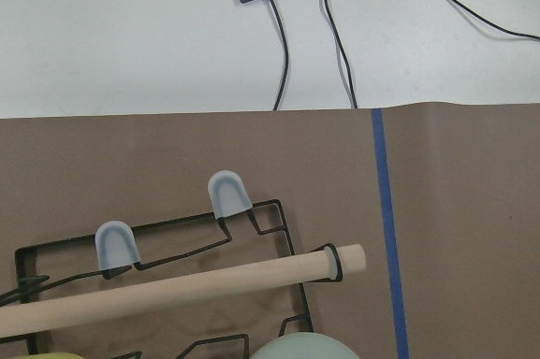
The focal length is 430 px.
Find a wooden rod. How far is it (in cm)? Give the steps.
Position in the image: (154, 294)
Edge pixels: (147, 282), (153, 311)
Apparent size = √((153 − 147)² + (311 − 282)²) = 30 px
True size ≈ 1.3 cm
Distance from the camera = focal length × true size / apparent size = 430 × 1.3 / 30 = 18.6 cm
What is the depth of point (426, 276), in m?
0.394
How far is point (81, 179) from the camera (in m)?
0.389
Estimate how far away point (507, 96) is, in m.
0.542
